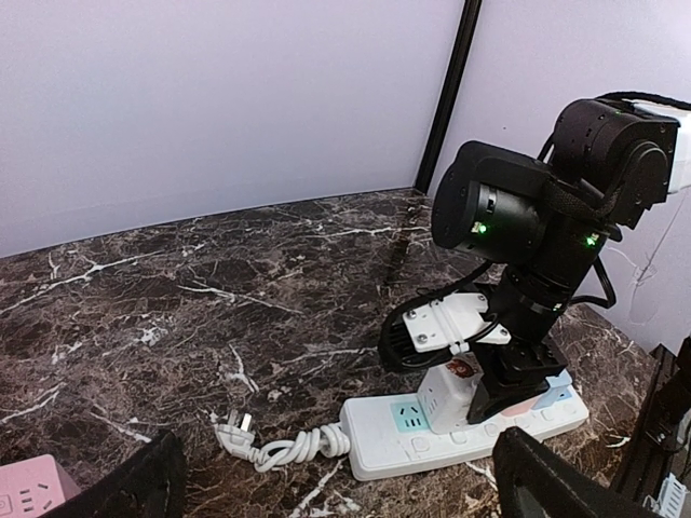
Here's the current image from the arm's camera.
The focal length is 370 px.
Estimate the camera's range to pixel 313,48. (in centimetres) Approx. 59.7 centimetres
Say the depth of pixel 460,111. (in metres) Approx. 0.857 metres
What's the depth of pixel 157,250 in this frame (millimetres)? Approx. 512 millimetres
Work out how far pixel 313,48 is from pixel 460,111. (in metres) Approx. 0.442 metres
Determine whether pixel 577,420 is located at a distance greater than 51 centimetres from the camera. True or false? False
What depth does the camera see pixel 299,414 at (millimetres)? Approx. 343 millimetres
